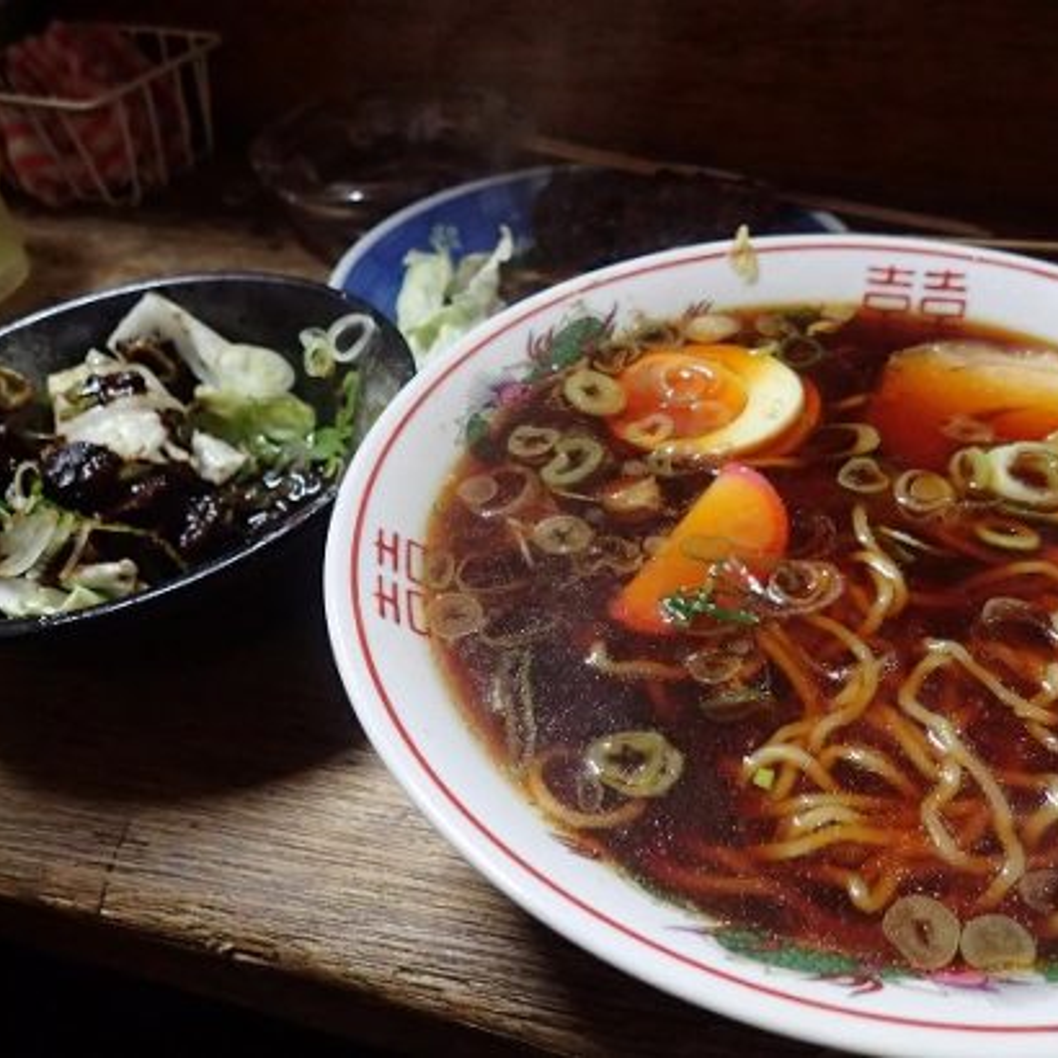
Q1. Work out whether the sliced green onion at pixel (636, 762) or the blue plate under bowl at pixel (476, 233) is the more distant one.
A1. blue plate under bowl

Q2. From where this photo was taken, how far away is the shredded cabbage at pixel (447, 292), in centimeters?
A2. 42.9

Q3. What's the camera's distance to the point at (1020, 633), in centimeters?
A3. 30.8

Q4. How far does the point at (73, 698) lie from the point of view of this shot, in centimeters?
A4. 33.8

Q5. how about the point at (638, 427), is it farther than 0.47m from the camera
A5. no

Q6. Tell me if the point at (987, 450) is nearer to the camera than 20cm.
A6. no

